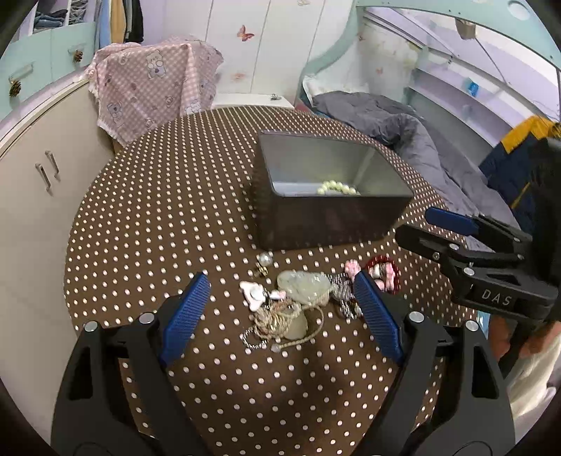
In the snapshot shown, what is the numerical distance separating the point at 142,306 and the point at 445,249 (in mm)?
216

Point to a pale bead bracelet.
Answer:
(338, 188)

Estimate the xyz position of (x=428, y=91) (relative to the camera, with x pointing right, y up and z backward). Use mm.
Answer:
(1363, 1156, -1409)

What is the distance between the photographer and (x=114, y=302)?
0.403 feet

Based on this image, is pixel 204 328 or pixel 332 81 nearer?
pixel 204 328

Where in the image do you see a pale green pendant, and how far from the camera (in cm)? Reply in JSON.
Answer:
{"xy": [302, 284], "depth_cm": 16.3}

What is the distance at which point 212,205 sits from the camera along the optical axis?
214 mm

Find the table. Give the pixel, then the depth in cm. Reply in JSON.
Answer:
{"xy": [157, 210], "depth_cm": 19.6}

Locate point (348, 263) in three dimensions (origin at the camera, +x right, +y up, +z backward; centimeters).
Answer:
(6.1, -4.3, -18.9)

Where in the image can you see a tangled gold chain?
(280,323)

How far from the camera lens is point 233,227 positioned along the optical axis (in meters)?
0.20

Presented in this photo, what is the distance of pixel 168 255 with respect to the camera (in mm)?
164

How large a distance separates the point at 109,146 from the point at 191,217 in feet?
3.38

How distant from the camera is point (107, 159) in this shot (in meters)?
0.79

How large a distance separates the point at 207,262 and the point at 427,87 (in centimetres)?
225.6

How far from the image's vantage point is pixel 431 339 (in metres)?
0.05

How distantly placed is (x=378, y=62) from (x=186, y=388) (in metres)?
2.17

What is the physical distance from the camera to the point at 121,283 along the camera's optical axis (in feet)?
0.44

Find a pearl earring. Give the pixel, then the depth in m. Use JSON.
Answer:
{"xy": [264, 259], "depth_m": 0.174}

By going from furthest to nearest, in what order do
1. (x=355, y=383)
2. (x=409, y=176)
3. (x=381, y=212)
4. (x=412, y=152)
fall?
(x=412, y=152), (x=409, y=176), (x=381, y=212), (x=355, y=383)

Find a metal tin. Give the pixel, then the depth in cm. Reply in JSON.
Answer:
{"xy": [333, 218], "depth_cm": 17.5}

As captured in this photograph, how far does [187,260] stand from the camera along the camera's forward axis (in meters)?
0.17

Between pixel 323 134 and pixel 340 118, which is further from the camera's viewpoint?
pixel 340 118
